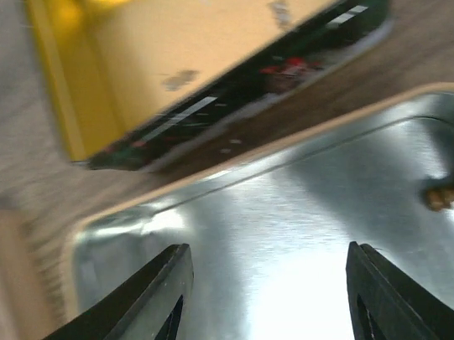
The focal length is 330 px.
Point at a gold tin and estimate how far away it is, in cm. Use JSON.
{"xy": [206, 22], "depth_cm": 20.3}
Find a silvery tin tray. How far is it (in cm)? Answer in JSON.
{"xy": [283, 222], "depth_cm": 17.1}
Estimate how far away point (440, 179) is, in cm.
15.0
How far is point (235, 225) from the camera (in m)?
0.180
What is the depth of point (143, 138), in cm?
15.3
